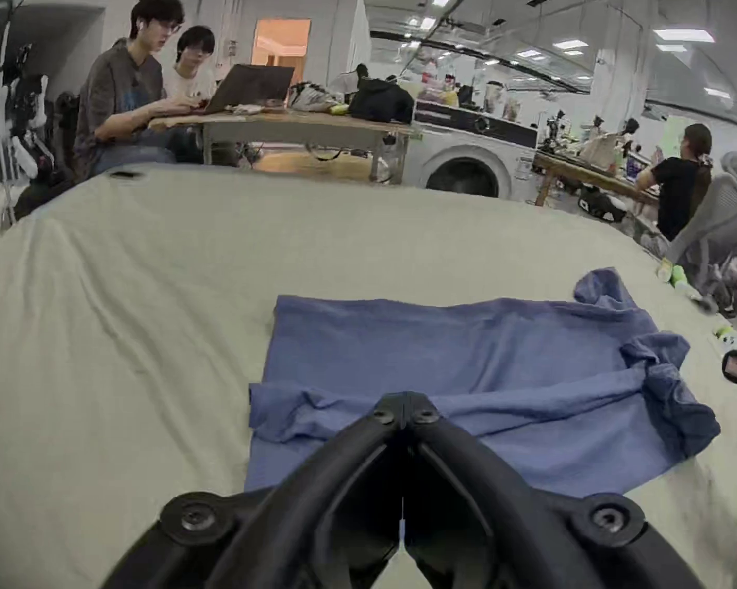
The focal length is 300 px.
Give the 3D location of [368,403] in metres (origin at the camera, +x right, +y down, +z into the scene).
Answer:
(-0.002, 0.095, 0.250)

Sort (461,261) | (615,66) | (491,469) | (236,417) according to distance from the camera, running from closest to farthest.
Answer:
(491,469)
(236,417)
(461,261)
(615,66)

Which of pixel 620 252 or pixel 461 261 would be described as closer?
pixel 461 261

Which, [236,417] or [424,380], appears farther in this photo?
[424,380]

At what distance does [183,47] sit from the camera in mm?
966

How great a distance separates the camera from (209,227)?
488 millimetres

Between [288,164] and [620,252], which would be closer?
[620,252]

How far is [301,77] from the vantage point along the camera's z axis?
4602 mm

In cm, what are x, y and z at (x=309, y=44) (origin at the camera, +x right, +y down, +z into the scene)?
(-125.9, -461.7, 417.4)

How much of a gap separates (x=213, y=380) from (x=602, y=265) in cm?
80.9

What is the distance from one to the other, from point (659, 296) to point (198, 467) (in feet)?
2.946

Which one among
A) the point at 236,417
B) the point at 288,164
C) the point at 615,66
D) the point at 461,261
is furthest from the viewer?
the point at 615,66

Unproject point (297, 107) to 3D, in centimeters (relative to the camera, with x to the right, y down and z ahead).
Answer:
(-31.3, -76.3, 105.3)

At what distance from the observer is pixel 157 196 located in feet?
1.882

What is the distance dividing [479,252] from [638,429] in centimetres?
41.8

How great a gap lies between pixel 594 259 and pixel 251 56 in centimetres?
640.3

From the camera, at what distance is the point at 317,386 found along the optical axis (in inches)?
10.32

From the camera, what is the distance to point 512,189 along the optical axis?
120.0 cm

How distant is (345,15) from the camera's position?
3.864 meters

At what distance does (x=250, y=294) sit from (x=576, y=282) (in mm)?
578

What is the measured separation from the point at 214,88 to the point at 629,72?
7234 millimetres

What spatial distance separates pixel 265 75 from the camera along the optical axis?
99.4cm

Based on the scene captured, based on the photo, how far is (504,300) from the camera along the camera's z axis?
1.221 ft
